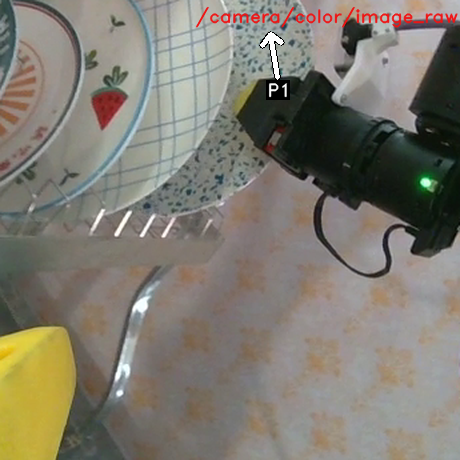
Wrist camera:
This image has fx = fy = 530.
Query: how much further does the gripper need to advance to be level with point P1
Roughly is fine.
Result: 395 mm
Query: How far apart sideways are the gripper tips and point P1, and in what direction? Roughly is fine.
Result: left: 3 mm
